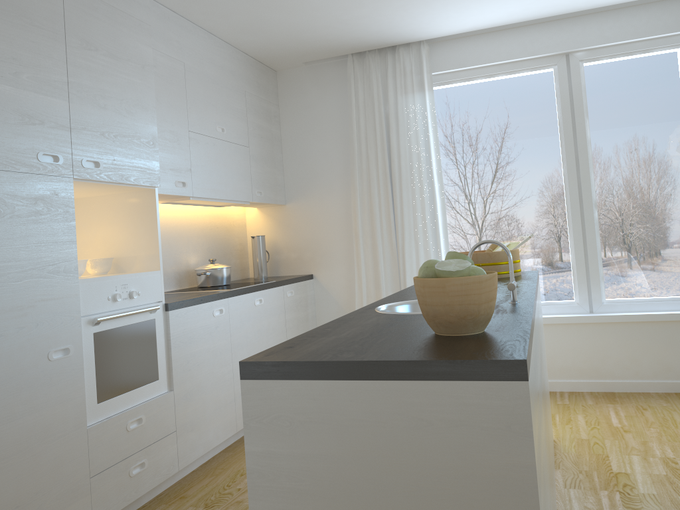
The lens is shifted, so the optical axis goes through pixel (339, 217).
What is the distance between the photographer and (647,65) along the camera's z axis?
4.19 metres

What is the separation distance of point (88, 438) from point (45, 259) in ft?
2.52

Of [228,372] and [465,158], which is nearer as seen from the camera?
[228,372]

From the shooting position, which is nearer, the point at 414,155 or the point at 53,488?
the point at 53,488

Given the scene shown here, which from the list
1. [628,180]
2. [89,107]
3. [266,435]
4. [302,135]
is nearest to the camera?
[266,435]

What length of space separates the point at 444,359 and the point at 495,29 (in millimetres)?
3844

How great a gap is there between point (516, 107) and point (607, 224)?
42.9 inches

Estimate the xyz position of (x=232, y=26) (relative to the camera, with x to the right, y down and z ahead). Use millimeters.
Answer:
(-727, -1292, 3962)

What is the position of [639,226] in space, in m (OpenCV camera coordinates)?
(2.14, 0.06, 4.19)

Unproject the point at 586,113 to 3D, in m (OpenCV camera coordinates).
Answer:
(1.80, -0.76, 4.31)

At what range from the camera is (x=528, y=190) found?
4.44 metres

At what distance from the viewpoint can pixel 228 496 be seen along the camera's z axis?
287 cm

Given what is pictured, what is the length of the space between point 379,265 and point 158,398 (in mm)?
2161

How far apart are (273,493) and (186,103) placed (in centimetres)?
290

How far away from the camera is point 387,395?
117 cm

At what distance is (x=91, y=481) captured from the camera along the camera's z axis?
243 cm

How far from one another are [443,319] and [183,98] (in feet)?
9.10

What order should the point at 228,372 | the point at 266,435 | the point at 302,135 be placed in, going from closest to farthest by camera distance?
the point at 266,435 → the point at 228,372 → the point at 302,135

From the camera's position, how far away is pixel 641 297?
418 cm

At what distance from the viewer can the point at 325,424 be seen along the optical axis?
121 cm

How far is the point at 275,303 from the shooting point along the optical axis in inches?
165

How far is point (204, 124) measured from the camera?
388 cm
